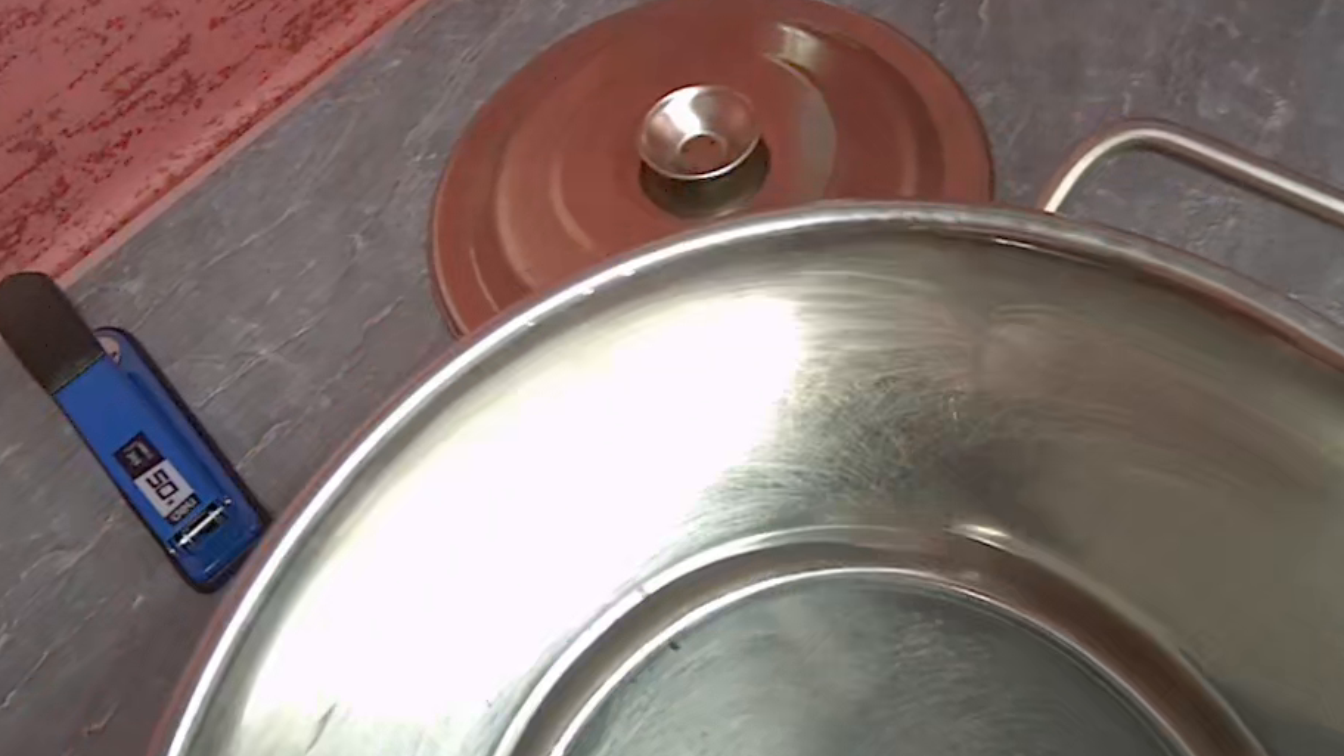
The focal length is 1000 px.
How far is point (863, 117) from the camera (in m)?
0.472
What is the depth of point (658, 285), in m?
0.236
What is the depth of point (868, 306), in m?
0.246
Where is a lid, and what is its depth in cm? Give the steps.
Location: (722, 104)
Edge pixels: (435, 197), (943, 70)
Size in pixels = √((943 − 435)² + (197 − 70)²) = 524 px
Real size ≈ 25.8 cm
Depth = focal length × real size / size in pixels = 1000 × 25.8 / 524 = 49.2 cm
